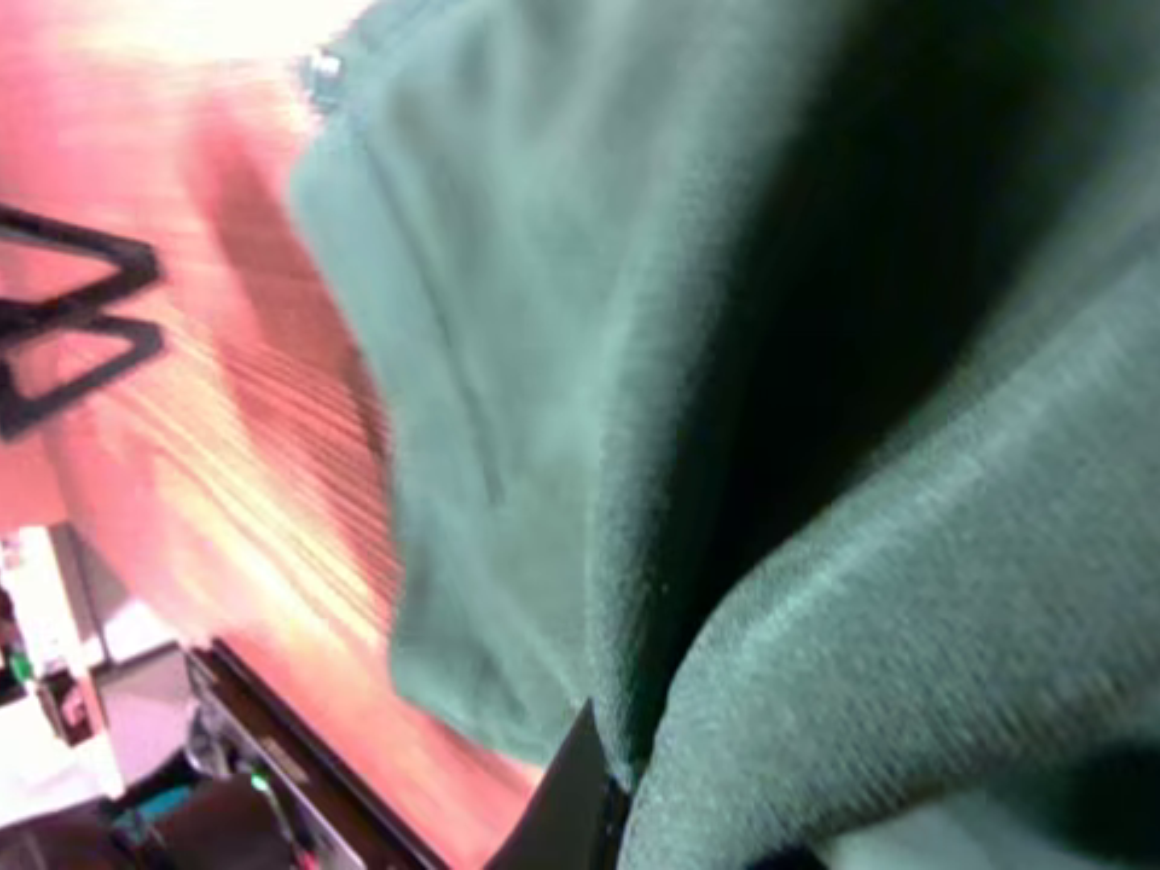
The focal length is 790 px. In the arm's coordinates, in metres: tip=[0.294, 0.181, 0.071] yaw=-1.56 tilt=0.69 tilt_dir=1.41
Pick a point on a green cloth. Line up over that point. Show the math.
Green cloth: pixel (900, 312)
Spot straight below the gripper: (920, 518)
Gap right in the picture ~ -0.006 m
Gap up in the picture ~ 0.040 m
Picture right, in the arm's axes = (cos(yaw), sin(yaw)) = (cos(-1.56), sin(-1.56)) = (0.011, -1.000)
Picture up, in the arm's axes = (-sin(yaw), cos(yaw)) = (1.000, 0.011)
Move = gap right * picture right + gap up * picture up = -0.006 * (0.011, -1.000) + 0.040 * (1.000, 0.011) = (0.040, 0.006) m
New position = tip + move = (0.294, 0.181) + (0.040, 0.006) = (0.334, 0.187) m
Distance to move = sqrt(0.040**2 + 0.006**2) = 0.040 m
Lined up before the move (within 0.02 m)? 0.040 >= 0.02, so no
